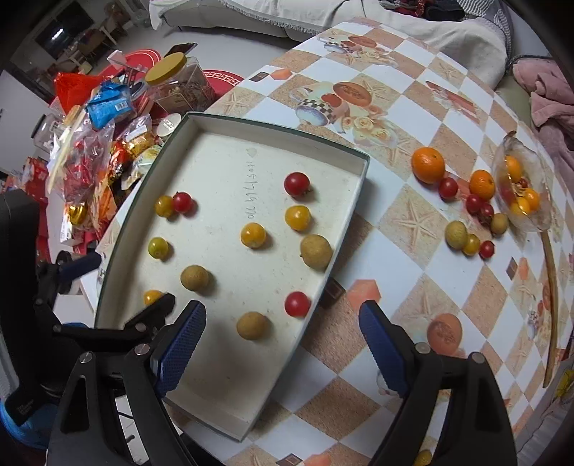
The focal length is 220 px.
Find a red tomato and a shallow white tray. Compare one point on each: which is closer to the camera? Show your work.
Red tomato: pixel (297, 304), depth ~ 17.3 cm
Shallow white tray: pixel (210, 159), depth ~ 22.8 cm
Depths: 17.3 < 22.8
Answer: red tomato
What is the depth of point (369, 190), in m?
0.202
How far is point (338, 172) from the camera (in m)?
0.206
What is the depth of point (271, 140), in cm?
21.1
